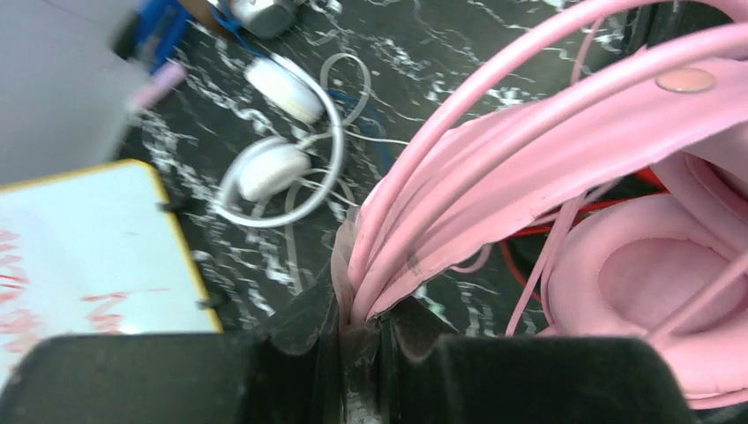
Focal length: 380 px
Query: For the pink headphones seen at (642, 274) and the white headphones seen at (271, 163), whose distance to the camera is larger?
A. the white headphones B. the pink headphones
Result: A
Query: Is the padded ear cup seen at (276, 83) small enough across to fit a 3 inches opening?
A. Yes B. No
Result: A
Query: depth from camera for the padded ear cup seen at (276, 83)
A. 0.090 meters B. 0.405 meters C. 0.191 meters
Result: B
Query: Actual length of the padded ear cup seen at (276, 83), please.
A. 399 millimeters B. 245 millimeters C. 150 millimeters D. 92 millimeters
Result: D
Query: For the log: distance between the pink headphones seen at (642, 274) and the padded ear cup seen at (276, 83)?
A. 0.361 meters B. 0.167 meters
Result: A
